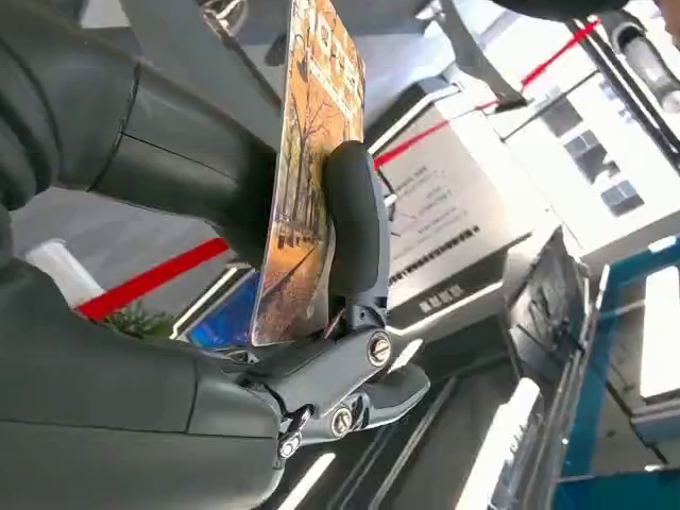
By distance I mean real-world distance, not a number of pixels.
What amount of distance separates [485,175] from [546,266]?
71.53 inches

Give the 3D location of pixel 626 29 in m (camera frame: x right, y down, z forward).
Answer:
(0.976, -0.771, 1.573)

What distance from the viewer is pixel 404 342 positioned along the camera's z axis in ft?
17.95

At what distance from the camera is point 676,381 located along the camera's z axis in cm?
242.6

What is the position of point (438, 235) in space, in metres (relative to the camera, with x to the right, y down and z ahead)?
(1.069, -0.214, 5.039)

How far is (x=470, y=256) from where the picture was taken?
16.292ft

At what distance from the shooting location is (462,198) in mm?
4868

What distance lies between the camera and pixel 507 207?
4.75 metres

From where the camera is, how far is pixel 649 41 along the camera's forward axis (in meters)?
1.56

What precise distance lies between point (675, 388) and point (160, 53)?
2.80m

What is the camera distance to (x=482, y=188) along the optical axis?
4792 millimetres

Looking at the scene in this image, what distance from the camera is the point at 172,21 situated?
1324 mm

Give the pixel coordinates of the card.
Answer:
(311, 159)

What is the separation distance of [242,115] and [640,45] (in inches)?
53.63
